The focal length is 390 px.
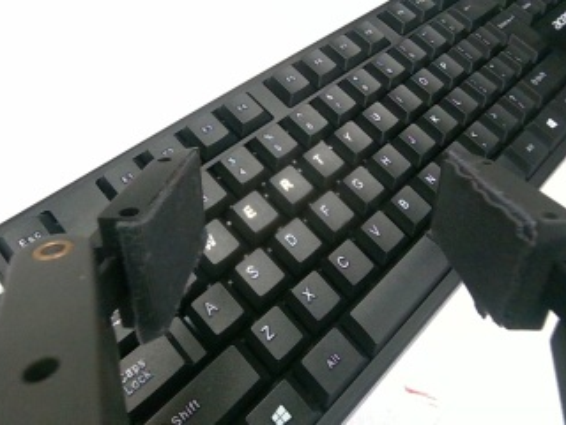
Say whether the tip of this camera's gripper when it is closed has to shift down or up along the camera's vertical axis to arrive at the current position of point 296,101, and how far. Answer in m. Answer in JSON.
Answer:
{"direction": "up", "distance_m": 0.046}

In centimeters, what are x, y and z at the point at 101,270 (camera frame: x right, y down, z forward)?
(-3.5, 1.1, 7.5)

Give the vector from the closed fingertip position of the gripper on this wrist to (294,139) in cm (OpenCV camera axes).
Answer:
(-0.3, -2.8, 6.2)

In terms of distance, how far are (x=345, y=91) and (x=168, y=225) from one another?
0.127m

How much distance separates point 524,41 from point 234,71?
166 millimetres

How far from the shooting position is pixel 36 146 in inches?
6.76

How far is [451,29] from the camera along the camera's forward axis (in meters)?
0.209

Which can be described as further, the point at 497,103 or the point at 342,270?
the point at 497,103

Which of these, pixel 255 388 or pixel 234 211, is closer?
pixel 255 388

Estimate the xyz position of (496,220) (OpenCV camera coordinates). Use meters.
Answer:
(0.047, 0.002, 0.083)

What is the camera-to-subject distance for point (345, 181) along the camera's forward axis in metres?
0.157

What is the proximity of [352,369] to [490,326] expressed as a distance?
0.233 feet

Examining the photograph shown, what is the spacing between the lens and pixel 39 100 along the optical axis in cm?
18.3

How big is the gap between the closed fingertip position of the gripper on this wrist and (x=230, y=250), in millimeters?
44

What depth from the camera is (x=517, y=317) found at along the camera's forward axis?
80mm

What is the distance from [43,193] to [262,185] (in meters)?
0.092

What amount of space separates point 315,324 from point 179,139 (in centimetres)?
9.2

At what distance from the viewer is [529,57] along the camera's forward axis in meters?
0.209

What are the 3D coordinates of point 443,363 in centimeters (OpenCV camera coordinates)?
(6.3, 6.0, 14.9)

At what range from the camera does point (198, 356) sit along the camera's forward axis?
0.407 ft

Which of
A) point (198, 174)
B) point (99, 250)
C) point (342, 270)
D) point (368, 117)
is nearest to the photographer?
point (99, 250)

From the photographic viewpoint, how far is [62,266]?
0.071 m

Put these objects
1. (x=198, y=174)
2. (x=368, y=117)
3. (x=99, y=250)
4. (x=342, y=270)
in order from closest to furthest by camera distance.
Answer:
(x=99, y=250), (x=198, y=174), (x=342, y=270), (x=368, y=117)

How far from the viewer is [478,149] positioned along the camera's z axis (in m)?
0.177

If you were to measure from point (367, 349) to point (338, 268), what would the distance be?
0.030 metres

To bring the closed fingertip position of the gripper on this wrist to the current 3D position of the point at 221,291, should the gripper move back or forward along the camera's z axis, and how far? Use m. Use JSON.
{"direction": "forward", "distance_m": 0.025}
